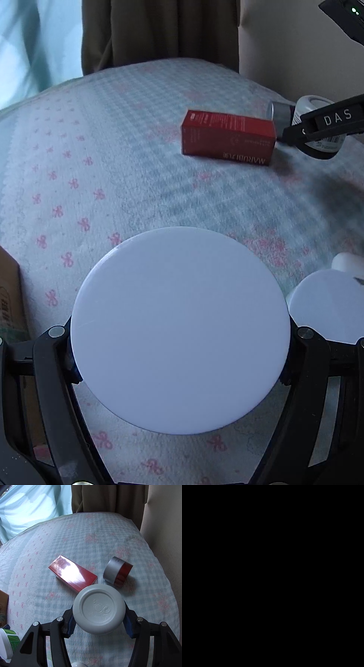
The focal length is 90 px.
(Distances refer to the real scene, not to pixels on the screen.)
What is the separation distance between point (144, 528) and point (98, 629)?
59.3 cm

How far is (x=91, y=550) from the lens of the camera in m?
0.228

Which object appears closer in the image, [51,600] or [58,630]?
[58,630]

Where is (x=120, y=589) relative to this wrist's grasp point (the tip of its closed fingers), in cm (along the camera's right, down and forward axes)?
(4.7, -1.5, 3.9)

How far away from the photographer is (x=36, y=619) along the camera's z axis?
0.488 feet

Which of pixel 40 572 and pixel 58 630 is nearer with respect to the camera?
pixel 58 630

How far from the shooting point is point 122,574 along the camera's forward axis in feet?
0.465

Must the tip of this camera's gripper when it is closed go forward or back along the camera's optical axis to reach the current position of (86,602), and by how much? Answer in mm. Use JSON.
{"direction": "back", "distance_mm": 41}

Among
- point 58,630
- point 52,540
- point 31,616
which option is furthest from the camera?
point 52,540

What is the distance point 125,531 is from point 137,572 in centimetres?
18.1

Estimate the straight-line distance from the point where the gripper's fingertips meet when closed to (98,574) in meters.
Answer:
0.077

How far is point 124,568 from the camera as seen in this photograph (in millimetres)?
142

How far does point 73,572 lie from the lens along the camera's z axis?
0.153 m

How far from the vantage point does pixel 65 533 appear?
28.7 centimetres

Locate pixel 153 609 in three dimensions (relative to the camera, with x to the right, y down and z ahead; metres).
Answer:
(0.130, 0.070, 0.134)

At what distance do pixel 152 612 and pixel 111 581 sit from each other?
0.112 m

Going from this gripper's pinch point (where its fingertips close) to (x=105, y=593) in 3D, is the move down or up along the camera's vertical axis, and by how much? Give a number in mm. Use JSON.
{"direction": "up", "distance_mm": 23}

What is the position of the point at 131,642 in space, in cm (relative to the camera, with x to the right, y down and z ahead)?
(7.2, 12.2, 11.1)

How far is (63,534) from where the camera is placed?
0.288m

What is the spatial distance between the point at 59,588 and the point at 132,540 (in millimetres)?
256

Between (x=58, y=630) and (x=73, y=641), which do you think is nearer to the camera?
(x=58, y=630)

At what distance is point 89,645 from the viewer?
11.9 centimetres

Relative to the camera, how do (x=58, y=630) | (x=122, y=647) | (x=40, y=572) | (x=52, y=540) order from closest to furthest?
(x=58, y=630) < (x=122, y=647) < (x=40, y=572) < (x=52, y=540)

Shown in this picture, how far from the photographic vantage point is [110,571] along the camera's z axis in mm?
150

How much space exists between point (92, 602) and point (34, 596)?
0.564ft

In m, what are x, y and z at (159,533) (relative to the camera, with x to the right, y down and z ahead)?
(0.341, -0.228, 0.295)

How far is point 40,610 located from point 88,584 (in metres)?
0.129
